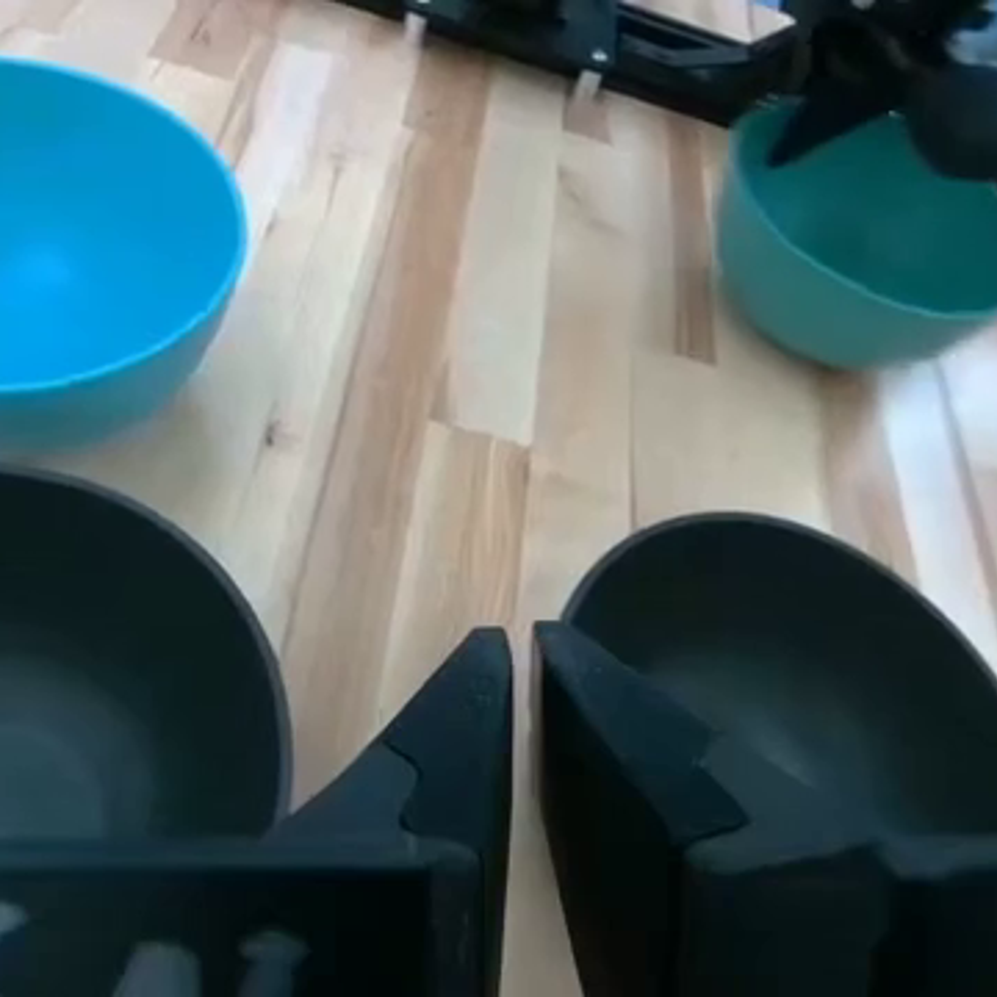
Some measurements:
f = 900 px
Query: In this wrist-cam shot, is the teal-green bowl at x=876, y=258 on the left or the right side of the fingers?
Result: right
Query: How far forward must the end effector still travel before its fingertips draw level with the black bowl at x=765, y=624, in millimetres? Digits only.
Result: 169
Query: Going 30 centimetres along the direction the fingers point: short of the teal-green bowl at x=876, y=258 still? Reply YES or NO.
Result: YES
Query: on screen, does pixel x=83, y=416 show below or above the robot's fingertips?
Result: above
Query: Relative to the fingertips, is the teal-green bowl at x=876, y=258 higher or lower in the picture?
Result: higher
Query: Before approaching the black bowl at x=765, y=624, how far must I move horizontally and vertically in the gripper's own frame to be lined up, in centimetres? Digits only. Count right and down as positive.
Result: 9.9, 8.1
